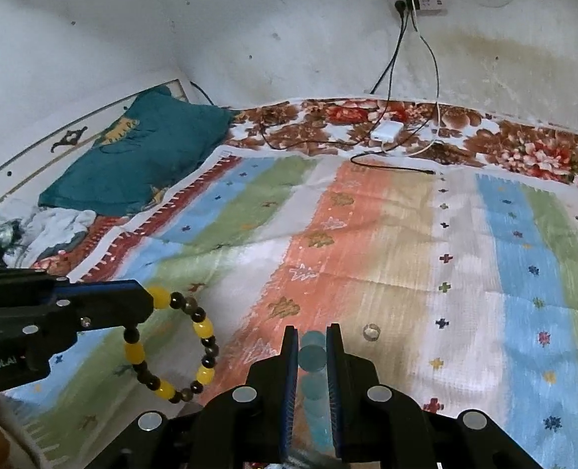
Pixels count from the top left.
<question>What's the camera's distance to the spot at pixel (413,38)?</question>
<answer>roughly 0.785 m</answer>
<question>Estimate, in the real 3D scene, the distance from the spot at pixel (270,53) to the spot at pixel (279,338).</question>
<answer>roughly 1.057 m</answer>
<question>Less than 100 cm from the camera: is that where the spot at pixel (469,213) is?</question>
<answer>yep</answer>
